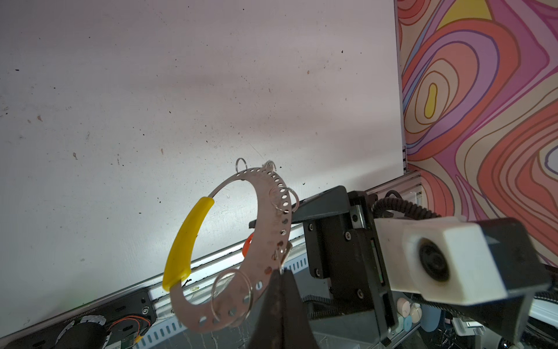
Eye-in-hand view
The z-distance from the camera to point <291, 107> is 0.46 m.
The z-distance from the camera to point <506, 165> is 0.47 m.
The z-distance from the camera to point <438, 126> is 0.59 m.
The z-distance from the camera to point <313, 21> is 0.46 m.
The z-distance from the camera to point <258, 320> is 0.07 m.
The z-distance from the camera to point <483, 213> is 0.54 m.
The distance of point <313, 21> from point <291, 107> is about 0.20 m.
